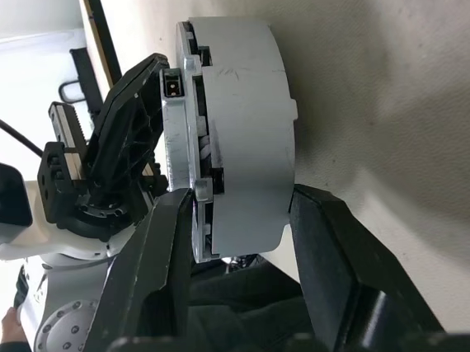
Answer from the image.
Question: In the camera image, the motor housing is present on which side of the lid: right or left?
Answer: right

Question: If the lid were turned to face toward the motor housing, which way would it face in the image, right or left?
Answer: right

